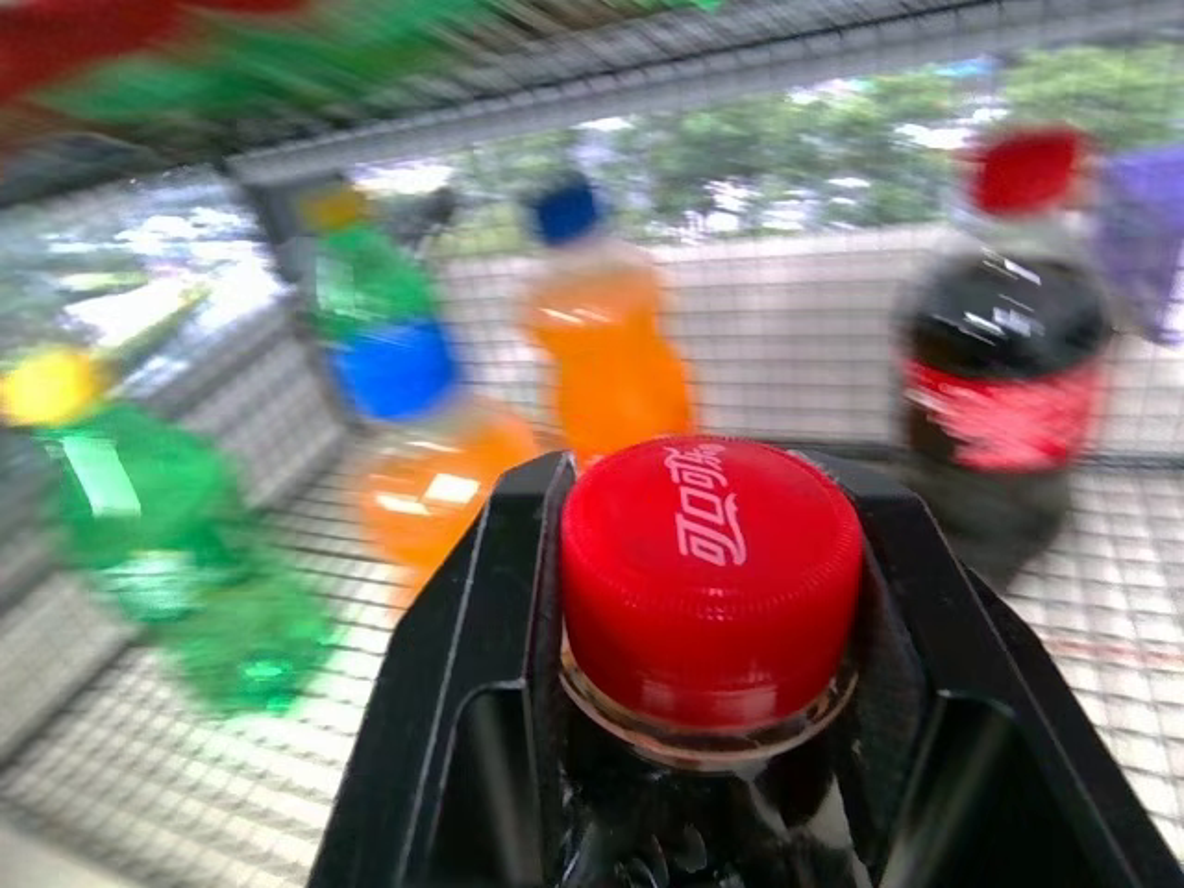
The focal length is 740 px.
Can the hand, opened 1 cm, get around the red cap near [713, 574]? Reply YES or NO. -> NO
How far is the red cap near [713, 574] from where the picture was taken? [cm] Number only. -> 6.6
